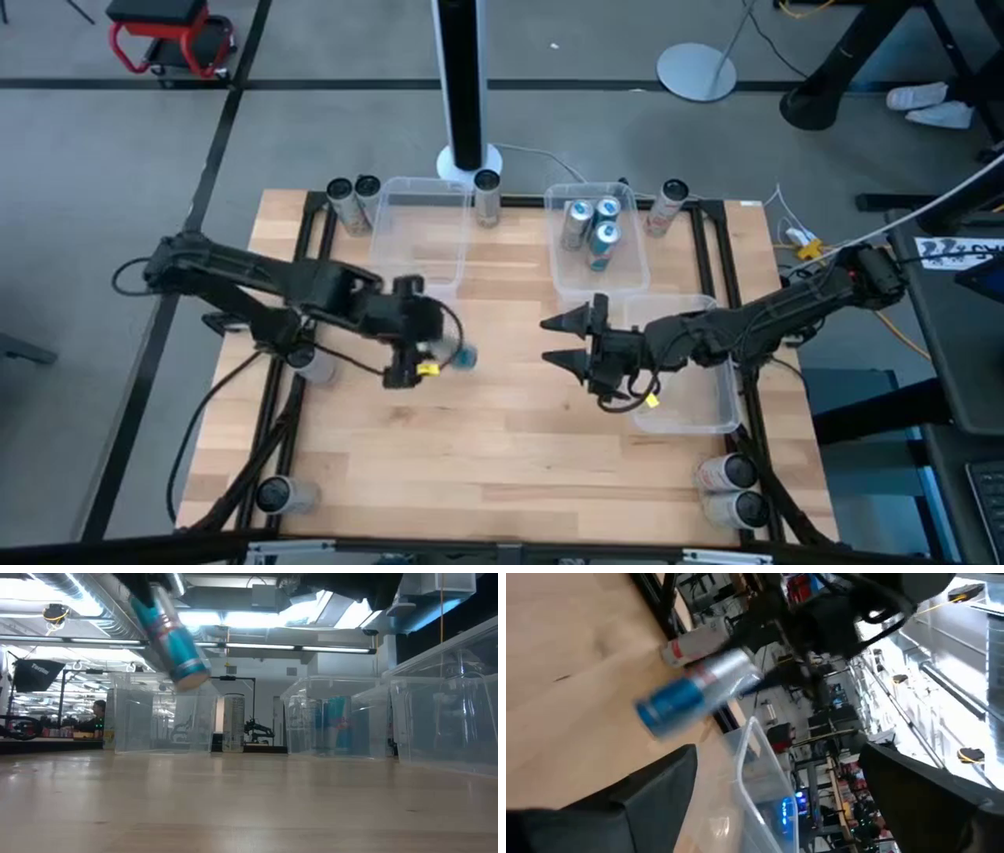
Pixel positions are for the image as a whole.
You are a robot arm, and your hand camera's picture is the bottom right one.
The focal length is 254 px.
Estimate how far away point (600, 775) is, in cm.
31.6
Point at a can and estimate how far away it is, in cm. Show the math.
Pixel: (693, 690)
Endpoints: (644, 725), (751, 659)
Size in pixels = sqrt((751 - 644)^2 + (725 - 659)^2) = 126 px
Real size ≈ 13.1 cm
Depth = focal length * real size / size in pixels = 254 * 13.1 / 126 = 26.4 cm
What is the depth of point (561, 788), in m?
0.27
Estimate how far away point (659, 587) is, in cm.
53.5
